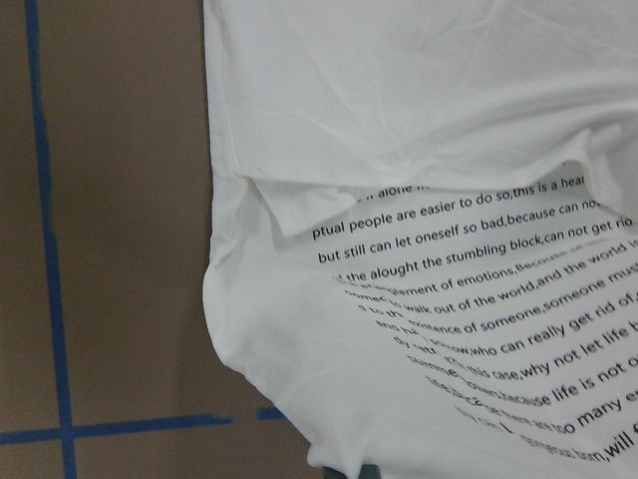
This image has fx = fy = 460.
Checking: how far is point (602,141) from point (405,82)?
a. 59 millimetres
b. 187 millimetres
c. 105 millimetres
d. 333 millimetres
b. 187 millimetres
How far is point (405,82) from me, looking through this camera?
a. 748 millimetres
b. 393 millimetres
b. 393 millimetres
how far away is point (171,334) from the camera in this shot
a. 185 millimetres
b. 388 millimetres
b. 388 millimetres
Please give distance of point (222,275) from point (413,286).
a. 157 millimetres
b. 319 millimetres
a. 157 millimetres
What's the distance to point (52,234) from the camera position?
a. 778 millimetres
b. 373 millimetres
b. 373 millimetres
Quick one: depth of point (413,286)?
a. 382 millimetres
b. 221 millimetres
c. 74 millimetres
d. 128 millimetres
a. 382 millimetres
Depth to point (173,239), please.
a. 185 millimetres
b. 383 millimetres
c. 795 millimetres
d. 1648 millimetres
b. 383 millimetres
